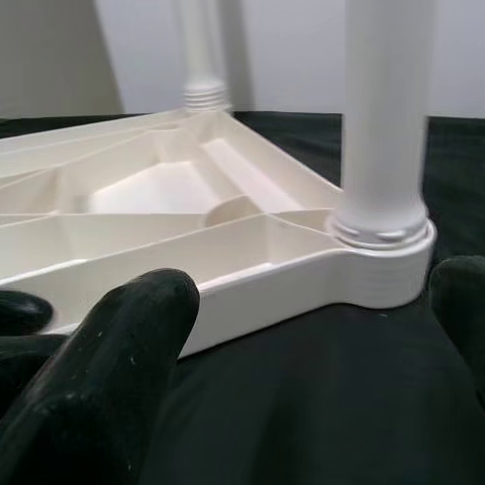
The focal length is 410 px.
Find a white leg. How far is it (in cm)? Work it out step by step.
Location: (382, 214)
Endpoints: (344, 123), (425, 125)
Span in pixels = sqrt((425 - 344)^2 + (125 - 123)^2) = 81 px
Actual span: about 3.5 cm
Depth = focal length * actual span / span in pixels = 410 * 3.5 / 81 = 17.7 cm
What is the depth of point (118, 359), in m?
0.065
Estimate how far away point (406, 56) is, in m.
0.159
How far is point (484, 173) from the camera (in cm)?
32.4
